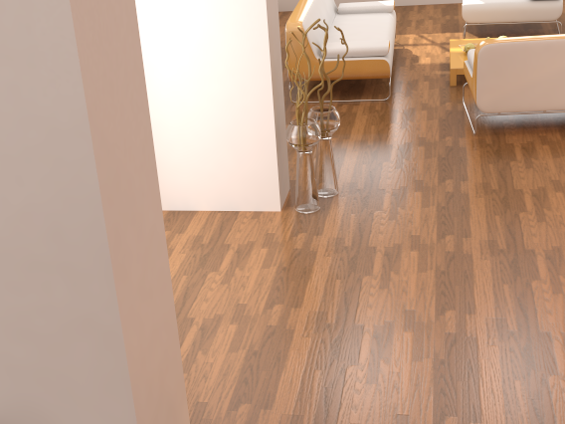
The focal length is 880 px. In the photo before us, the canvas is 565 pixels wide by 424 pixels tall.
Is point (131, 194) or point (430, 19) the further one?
point (430, 19)

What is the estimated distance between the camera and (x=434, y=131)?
21.0ft

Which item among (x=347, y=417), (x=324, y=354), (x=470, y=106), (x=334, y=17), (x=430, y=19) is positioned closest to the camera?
(x=347, y=417)

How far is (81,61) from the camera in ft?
7.57

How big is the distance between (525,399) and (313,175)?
2076 millimetres

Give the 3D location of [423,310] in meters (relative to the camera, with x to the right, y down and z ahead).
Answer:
(0.65, 0.45, 4.14)

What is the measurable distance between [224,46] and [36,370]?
2.63m

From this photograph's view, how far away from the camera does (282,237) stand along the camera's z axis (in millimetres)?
4943

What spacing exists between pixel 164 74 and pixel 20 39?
276 centimetres

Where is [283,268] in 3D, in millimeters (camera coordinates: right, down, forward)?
(6, 293, 4600)

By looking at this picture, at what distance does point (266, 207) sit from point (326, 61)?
2190 millimetres

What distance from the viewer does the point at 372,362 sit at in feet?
12.3

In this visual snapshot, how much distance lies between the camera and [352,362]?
3771mm

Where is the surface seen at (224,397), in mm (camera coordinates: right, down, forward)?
(-238, 758, 3587)

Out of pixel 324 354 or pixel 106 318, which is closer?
pixel 106 318

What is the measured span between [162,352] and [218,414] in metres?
0.58

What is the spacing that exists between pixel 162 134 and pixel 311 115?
0.89 m

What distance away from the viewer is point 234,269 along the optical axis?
4624 mm

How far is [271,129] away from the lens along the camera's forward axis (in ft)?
16.6

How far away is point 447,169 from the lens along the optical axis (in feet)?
18.7

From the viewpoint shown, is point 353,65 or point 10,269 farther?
point 353,65

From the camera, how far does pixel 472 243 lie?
15.5 feet

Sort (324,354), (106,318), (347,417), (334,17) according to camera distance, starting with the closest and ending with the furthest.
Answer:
(106,318) < (347,417) < (324,354) < (334,17)
